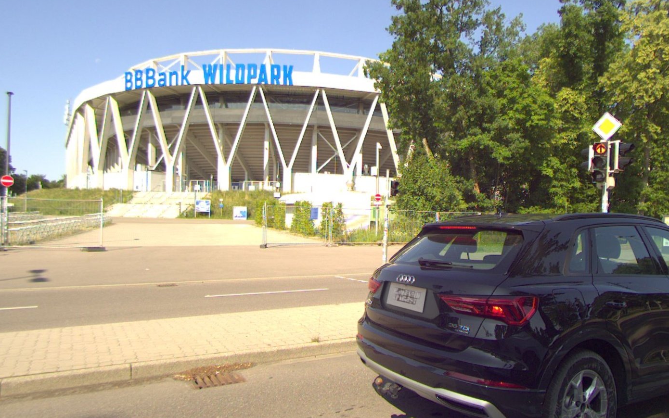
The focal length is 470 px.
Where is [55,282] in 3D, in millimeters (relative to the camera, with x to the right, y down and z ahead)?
(-6834, 1727, 11865)

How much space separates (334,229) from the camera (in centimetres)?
2803

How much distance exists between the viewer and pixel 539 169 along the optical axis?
34.4 metres

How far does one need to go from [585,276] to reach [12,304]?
9206 millimetres

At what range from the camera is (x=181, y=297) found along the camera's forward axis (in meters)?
9.56

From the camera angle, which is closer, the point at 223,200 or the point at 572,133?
the point at 572,133

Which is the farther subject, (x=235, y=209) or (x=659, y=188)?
(x=235, y=209)

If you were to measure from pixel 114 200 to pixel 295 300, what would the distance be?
6616 cm

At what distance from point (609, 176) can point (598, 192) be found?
11.0 feet

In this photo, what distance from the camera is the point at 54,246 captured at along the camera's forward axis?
63.2 feet

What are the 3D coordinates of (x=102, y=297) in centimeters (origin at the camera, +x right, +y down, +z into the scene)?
(-462, 169, 963)

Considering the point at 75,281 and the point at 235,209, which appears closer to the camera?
the point at 75,281

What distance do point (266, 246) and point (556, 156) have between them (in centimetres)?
2652

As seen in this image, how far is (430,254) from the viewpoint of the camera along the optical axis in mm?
3612

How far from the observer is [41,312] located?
7.80 meters

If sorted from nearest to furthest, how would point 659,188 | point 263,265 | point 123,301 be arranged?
1. point 123,301
2. point 263,265
3. point 659,188

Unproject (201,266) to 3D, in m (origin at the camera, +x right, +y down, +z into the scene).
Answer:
(-4.23, 1.77, 15.33)

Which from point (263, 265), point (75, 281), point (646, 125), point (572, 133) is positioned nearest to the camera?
point (75, 281)

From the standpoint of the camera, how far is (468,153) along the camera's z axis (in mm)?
32653

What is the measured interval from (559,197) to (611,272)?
37513 mm

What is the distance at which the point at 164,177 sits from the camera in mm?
79905

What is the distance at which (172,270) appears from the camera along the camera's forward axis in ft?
46.6

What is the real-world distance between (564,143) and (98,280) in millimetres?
34889
